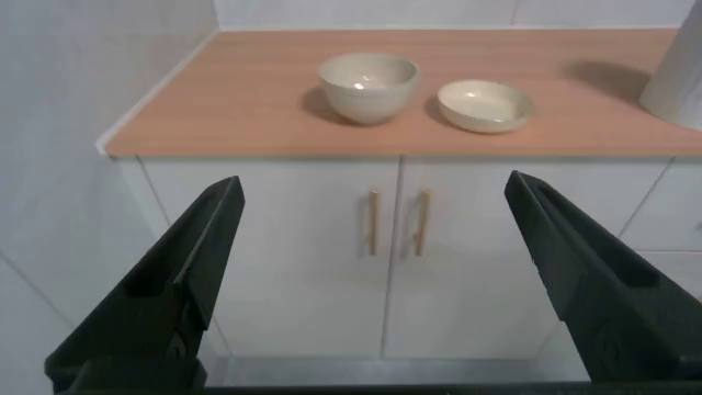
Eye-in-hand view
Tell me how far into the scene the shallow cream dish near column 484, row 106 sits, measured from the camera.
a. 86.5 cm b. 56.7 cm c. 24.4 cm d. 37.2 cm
b. 56.7 cm
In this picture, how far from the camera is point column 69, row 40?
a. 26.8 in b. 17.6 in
b. 17.6 in
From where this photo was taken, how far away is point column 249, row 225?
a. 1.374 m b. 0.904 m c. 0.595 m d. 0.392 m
c. 0.595 m
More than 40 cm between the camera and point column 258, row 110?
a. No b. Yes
b. Yes
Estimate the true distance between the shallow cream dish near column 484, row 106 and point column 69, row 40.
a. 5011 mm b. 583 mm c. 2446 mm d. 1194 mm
b. 583 mm
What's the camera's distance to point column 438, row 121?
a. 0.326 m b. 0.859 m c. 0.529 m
c. 0.529 m
